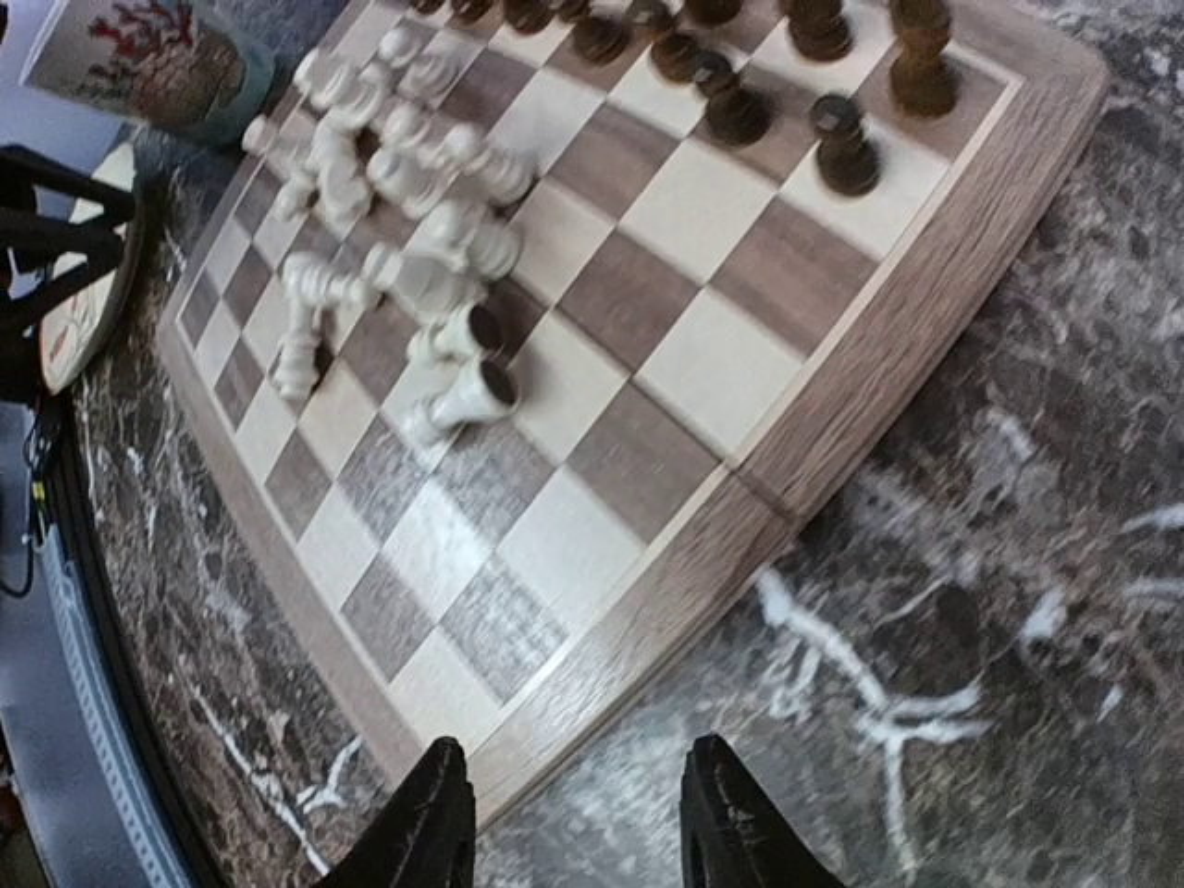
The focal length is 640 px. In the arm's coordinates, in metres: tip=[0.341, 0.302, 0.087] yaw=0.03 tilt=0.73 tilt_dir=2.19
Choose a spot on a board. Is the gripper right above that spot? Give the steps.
Board: pixel (722, 322)
Going straight down, the gripper lands at: (704, 675)
Gap right in the image ~ 0.015 m
Gap up in the image ~ 0.086 m
Image right, in the arm's axes = (cos(yaw), sin(yaw)) = (cos(0.03), sin(0.03)) = (1.000, 0.030)
Image up, in the arm's axes = (-sin(yaw), cos(yaw)) = (-0.030, 1.000)
Move = gap right * image right + gap up * image up = 0.015 * (1.000, 0.030) + 0.086 * (-0.030, 1.000) = (0.012, 0.086) m
Target = tip + move = (0.341, 0.302) + (0.012, 0.086) = (0.353, 0.388) m
Length of the move = sqrt(0.012**2 + 0.086**2) = 0.087 m
Lined up (within 0.02 m)? 0.087 >= 0.02, so no
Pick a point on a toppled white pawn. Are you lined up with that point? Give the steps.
Toppled white pawn: pixel (463, 226)
Going straight down, the gripper lands at: (704, 675)
Gap right in the image ~ -0.046 m
Gap up in the image ~ 0.116 m
Image right, in the arm's axes = (cos(yaw), sin(yaw)) = (cos(0.03), sin(0.03)) = (1.000, 0.030)
Image up, in the arm's axes = (-sin(yaw), cos(yaw)) = (-0.030, 1.000)
Move = gap right * image right + gap up * image up = -0.046 * (1.000, 0.030) + 0.116 * (-0.030, 1.000) = (-0.049, 0.115) m
Target = tip + move = (0.341, 0.302) + (-0.049, 0.115) = (0.292, 0.417) m
Length of the move = sqrt((-0.049)**2 + 0.115**2) = 0.125 m
Lined up (within 0.02 m)? 0.125 >= 0.02, so no
